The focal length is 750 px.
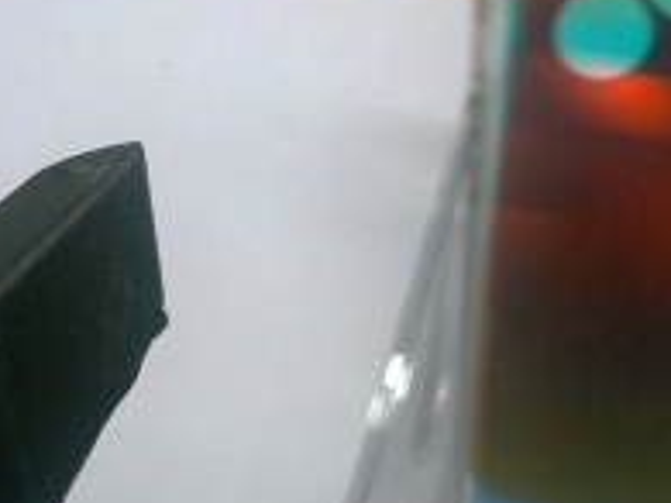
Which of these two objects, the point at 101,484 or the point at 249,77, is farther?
the point at 249,77

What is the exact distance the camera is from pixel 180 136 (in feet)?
0.877

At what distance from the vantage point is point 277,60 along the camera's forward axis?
27.0cm

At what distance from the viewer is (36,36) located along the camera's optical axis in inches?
12.07

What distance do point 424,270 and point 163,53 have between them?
13.7 centimetres

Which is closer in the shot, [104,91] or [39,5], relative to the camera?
[104,91]

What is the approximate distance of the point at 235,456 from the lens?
21.7cm

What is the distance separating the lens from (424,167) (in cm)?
23.6

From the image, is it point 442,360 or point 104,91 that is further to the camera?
point 104,91

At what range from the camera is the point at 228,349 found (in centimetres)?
23.0

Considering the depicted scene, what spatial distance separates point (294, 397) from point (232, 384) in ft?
0.065

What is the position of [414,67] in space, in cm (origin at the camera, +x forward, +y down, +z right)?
(25.3, -6.4, 2.8)

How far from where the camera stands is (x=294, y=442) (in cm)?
21.4

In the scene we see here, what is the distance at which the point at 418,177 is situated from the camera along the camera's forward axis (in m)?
0.236

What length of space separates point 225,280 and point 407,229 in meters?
0.059

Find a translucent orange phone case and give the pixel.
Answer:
[648,301]

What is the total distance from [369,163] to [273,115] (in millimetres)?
41

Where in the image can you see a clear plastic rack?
(397,473)

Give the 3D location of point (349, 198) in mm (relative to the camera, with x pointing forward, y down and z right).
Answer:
(240, -17, 5)
